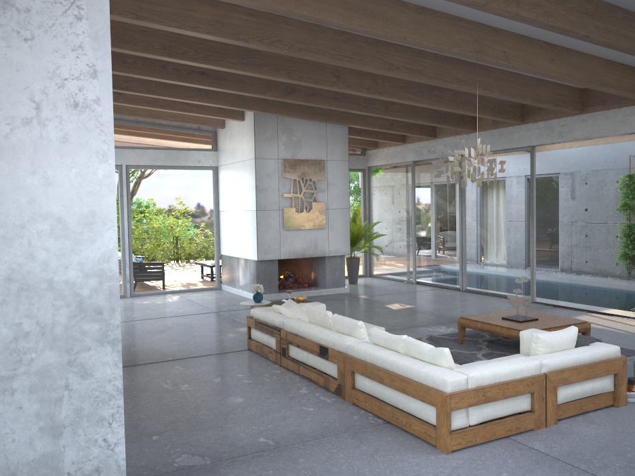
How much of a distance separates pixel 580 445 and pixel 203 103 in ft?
25.9

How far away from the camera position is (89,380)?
2194mm

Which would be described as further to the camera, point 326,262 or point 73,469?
point 326,262

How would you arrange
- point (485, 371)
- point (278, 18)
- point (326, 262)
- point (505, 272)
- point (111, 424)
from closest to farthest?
point (111, 424) → point (485, 371) → point (278, 18) → point (505, 272) → point (326, 262)

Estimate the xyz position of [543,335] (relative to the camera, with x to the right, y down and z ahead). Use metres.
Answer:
(1.85, 0.80, 4.91)

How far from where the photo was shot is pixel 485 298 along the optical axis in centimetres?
1110

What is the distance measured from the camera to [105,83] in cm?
219

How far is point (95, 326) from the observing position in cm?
220

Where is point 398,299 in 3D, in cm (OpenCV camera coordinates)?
(151, 115, 1124)

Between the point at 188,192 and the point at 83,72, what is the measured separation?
1085cm

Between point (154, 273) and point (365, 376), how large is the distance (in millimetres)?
8392

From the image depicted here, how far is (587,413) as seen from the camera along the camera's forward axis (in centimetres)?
493

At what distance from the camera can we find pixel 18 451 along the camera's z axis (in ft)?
6.86

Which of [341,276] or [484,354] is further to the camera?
[341,276]

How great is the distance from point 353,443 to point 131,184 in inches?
362

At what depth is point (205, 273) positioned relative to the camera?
13059 mm

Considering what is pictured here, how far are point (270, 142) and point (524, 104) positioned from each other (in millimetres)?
4602

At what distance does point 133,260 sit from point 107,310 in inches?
415

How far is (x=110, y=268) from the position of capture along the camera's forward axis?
221cm

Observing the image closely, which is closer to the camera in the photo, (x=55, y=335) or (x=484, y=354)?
(x=55, y=335)

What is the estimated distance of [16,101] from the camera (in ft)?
6.73

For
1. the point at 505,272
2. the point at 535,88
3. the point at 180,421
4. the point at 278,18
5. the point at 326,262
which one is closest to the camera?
the point at 180,421

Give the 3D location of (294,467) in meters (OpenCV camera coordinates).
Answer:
(-0.15, 1.53, 4.02)
